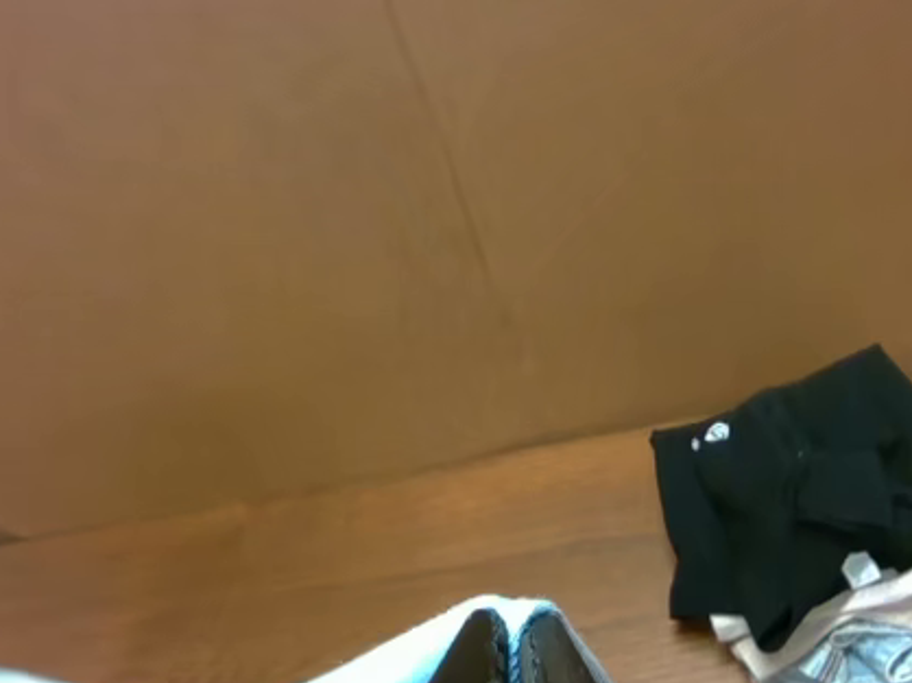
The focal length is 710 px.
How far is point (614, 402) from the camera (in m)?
0.86
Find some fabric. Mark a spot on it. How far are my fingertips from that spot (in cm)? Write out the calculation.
Where the fingertips would meet: pixel (509, 649), depth ≈ 9.5 cm
Fabric: pixel (810, 478), depth ≈ 57.4 cm
Ahead = object depth - fingertip depth = 57.4 - 9.5 = 47.9 cm
Right of the fingertips ≈ 24.4 cm
Down from the fingertips ≈ 3.8 cm
Straight-line distance = √(ahead² + right² + down²) = √(47.9² + 24.4² + 3.8²) = 53.9 cm
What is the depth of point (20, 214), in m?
0.66
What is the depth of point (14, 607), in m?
0.97
